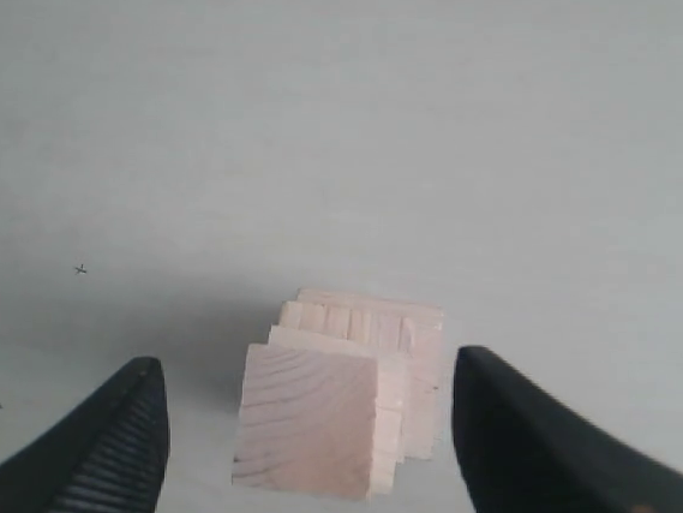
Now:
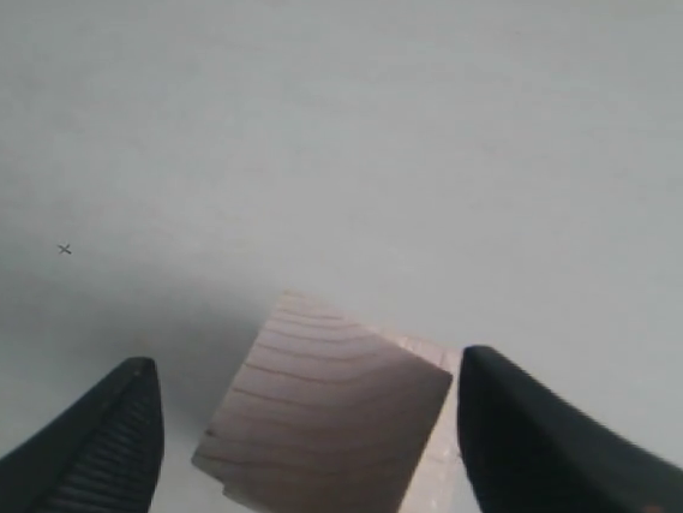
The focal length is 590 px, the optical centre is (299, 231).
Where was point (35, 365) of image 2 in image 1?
[78, 374]
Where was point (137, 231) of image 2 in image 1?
[139, 242]
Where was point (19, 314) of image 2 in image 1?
[54, 333]
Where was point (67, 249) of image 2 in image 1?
[82, 269]
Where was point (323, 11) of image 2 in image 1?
[266, 5]
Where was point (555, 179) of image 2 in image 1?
[498, 128]
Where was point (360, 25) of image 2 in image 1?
[303, 13]
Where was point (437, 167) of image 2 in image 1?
[392, 136]
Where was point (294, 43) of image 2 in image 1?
[245, 41]
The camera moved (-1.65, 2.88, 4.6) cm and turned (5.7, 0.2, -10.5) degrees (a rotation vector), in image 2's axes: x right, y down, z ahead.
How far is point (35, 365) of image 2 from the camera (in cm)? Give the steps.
In image 1: (78, 374)
Lens distortion: small
Without the rotation = (78, 374) rotated by (-5.7, -0.2, 10.5) degrees = (41, 393)
Parallax in y = 393 - 365 = 28 px
Pixels from centre = 393 - 231 = 162 px
Depth = (focal length * move down - pixels from centre * move ahead) / parallax = (590 * 2.88 - 162 * 4.6) / 28 = (1699.2 - 745.2) / 28 = 954 / 28 = 34.1 cm
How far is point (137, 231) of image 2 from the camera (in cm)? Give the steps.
In image 1: (139, 242)
Lens distortion: small
Without the rotation = (139, 242) rotated by (-5.7, -0.2, 10.5) degrees = (131, 271)
Parallax in y = 271 - 231 = 40 px
Pixels from centre = 271 - 231 = 40 px
Depth = (focal length * move down - pixels from centre * move ahead) / parallax = (590 * 2.88 - 40 * 4.6) / 40 = (1699.2 - 184) / 40 = 1515.2 / 40 = 37.9 cm
